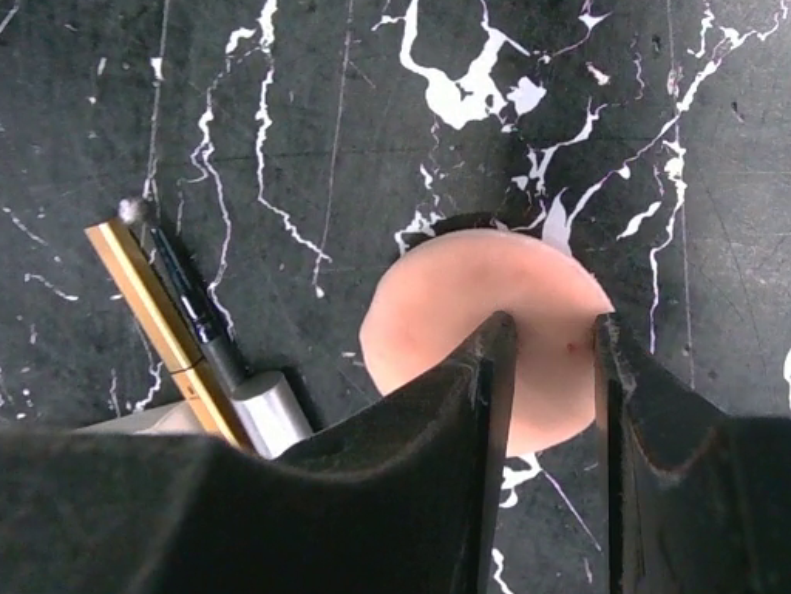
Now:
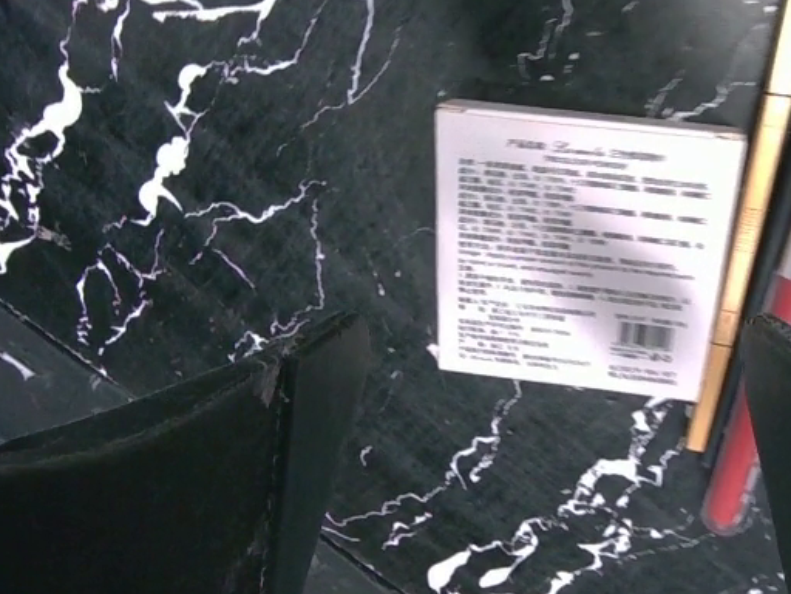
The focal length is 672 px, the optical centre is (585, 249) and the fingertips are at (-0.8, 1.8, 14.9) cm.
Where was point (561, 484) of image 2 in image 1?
out of view
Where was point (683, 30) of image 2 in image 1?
[86, 340]
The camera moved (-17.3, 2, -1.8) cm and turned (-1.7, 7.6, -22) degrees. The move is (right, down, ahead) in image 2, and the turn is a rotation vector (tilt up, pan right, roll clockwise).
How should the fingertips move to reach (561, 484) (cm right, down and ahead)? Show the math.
In image 1: out of view, so can't triangulate
Estimated depth ~ 23.2 cm
Right of the camera = (x - centre x) * depth / focal length = (561 - 585) * 23.2 / 672 = -0.8 cm
Down from the camera = (y - centre y) * depth / focal length = (484 - 249) * 23.2 / 672 = 8.1 cm
Offset = (right, down, depth) - fingertips = (-0.8, 8.1, 23.2) - (-0.8, 1.8, 14.9) = (0.0, 6.3, 8.3) cm
Would closing now pinch that exact spot? no
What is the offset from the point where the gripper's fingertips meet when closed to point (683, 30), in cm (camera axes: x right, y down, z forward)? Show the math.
In image 1: (86, 340)
Lens distortion: small
Without the rotation = (86, 340) rotated by (1.7, -7.6, 22) degrees = (-61, 95)
Disparity in x = -61 - 683 = -744 px
Pixels from centre = -61 - 585 = -646 px
Depth = (focal length * move right - pixels from centre * move ahead) / disparity = (672 * (-17.3) - (-646) * (-1.8)) / (-744) = (-11625.6 - 1162.8) / (-744) = -12788.4 / (-744) = 17.2 cm
Right of the camera = (x - centre x) * depth / focal length = (683 - 585) * 17.2 / 672 = 2.5 cm
Down from the camera = (y - centre y) * depth / focal length = (30 - 249) * 17.2 / 672 = -5.6 cm
Offset = (right, down, depth) - fingertips = (2.5, -5.6, 17.2) - (-0.8, 1.8, 14.9) = (3.3, -7.4, 2.3) cm
Would closing now pinch that exact spot? no
